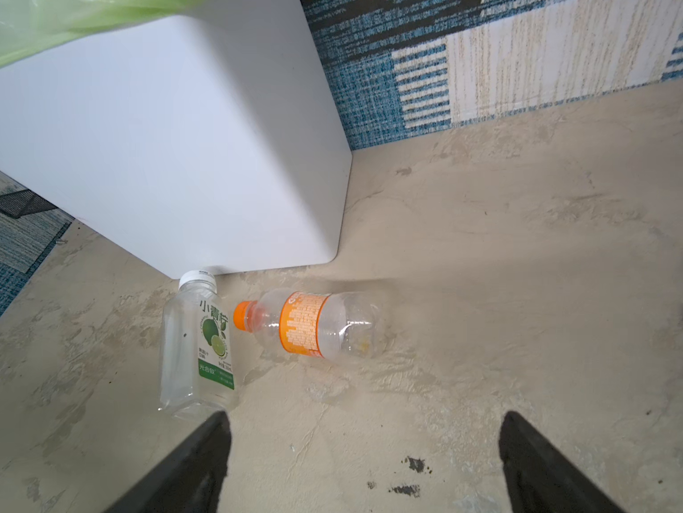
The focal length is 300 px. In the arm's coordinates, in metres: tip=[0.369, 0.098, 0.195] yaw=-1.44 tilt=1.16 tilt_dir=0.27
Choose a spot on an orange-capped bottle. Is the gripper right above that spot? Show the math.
Orange-capped bottle: at (313, 324)
Going straight down, the gripper lands at: (434, 483)
Gap right in the image: about -0.082 m
Gap up in the image: about 0.107 m
Image right, in the arm's axes = (cos(yaw), sin(yaw)) = (cos(-1.44), sin(-1.44)) = (0.130, -0.991)
Image up, in the arm's axes = (-sin(yaw), cos(yaw)) = (0.991, 0.130)
Move = gap right * image right + gap up * image up = -0.082 * (0.130, -0.991) + 0.107 * (0.991, 0.130) = (0.095, 0.095) m
Target = tip + move = (0.369, 0.098) + (0.095, 0.095) = (0.464, 0.193) m
Distance to move = sqrt(0.095^2 + 0.095^2) = 0.134 m
Lined up (within 0.02 m)? 0.134 >= 0.02, so no
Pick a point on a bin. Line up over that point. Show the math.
Bin: at (165, 153)
Going straight down, the gripper lands at: (434, 483)
Gap right in the image: about -0.165 m
Gap up in the image: about 0.203 m
Image right, in the arm's axes = (cos(yaw), sin(yaw)) = (cos(-1.44), sin(-1.44)) = (0.130, -0.991)
Image up, in the arm's axes = (-sin(yaw), cos(yaw)) = (0.991, 0.130)
Move = gap right * image right + gap up * image up = -0.165 * (0.130, -0.991) + 0.203 * (0.991, 0.130) = (0.180, 0.190) m
Target = tip + move = (0.369, 0.098) + (0.180, 0.190) = (0.549, 0.288) m
Distance to move = sqrt(0.180^2 + 0.190^2) = 0.262 m
Lined up already (within 0.02 m)? 0.262 >= 0.02, so no
